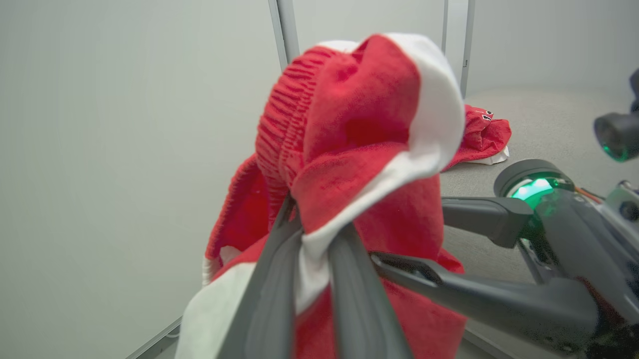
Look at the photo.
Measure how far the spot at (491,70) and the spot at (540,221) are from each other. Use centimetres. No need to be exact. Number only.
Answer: 152
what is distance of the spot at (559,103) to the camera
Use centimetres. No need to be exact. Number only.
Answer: 77
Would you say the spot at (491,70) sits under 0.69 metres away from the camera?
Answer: no
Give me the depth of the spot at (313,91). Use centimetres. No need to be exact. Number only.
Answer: 8
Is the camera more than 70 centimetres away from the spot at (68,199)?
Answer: no
